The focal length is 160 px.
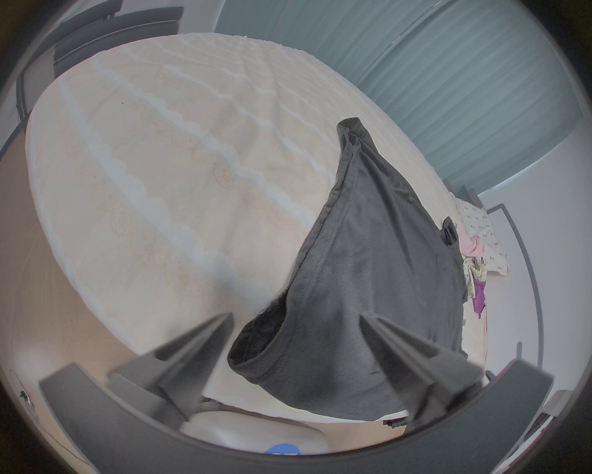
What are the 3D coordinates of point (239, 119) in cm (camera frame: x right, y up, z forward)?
(-6.2, 13.0, 14.8)

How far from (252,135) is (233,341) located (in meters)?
0.181

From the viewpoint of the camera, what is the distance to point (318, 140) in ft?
0.671

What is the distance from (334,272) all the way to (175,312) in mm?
114

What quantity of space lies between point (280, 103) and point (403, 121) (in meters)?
1.534

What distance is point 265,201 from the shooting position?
12.7 cm

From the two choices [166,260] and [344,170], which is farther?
[344,170]

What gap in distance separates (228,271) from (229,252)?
0.041 ft

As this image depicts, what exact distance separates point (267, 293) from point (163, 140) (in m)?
0.152

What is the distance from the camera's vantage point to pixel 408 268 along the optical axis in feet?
0.619

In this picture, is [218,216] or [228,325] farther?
[218,216]

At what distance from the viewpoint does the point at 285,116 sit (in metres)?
0.190

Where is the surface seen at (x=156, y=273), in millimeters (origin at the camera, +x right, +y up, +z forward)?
(-81, -21, 74)

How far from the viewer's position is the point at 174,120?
4.30 inches

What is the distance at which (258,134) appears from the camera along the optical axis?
0.152 metres

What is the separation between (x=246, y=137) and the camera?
0.468ft

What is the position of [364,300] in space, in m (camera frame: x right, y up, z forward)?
(0.061, -0.055, 0.128)

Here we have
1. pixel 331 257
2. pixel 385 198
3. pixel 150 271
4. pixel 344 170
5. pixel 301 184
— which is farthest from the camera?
pixel 385 198

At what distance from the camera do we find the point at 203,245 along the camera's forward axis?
94mm

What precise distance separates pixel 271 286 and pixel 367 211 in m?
0.150

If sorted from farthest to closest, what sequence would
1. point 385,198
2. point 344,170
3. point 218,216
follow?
point 385,198
point 344,170
point 218,216

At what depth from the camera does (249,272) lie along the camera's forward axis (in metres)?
0.102

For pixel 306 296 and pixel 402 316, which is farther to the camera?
pixel 402 316
